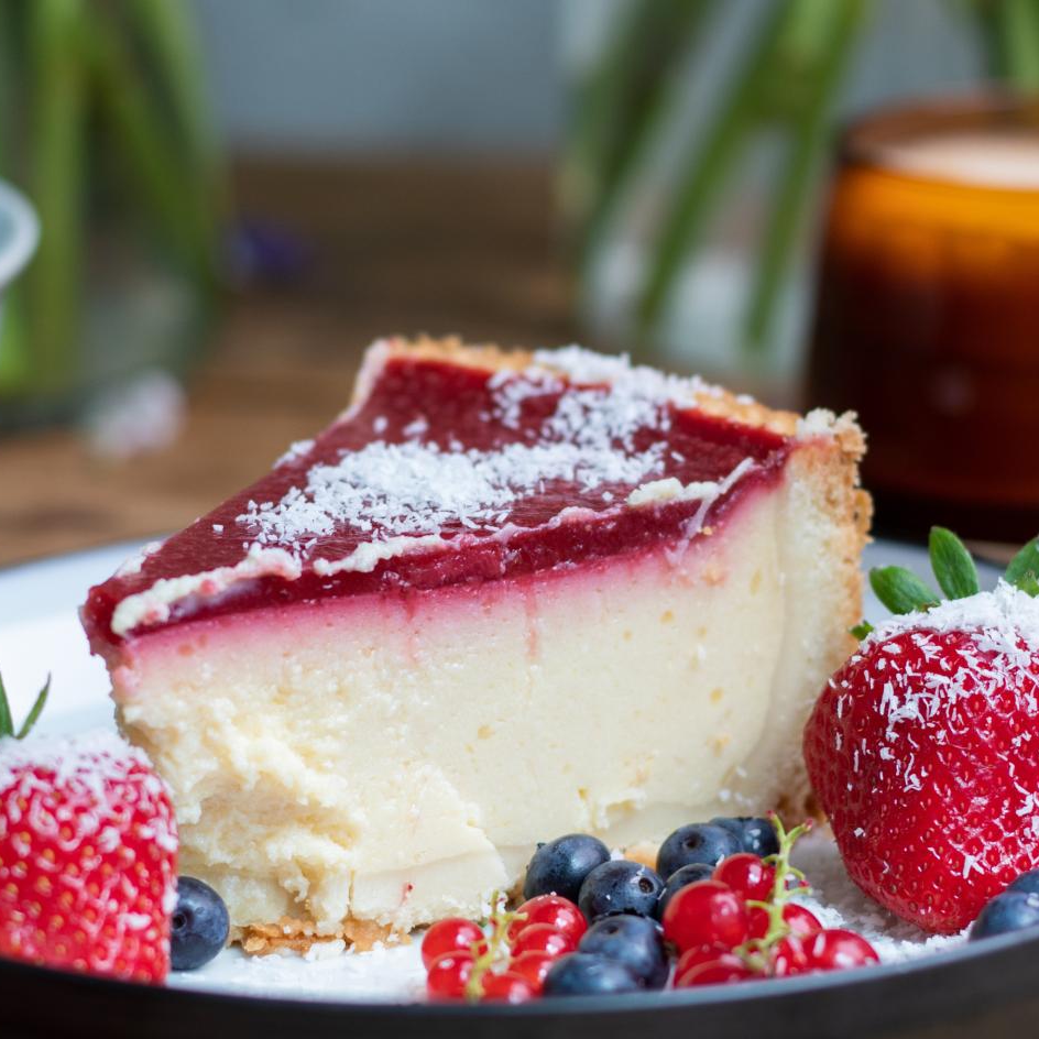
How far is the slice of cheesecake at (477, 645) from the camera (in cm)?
58.7
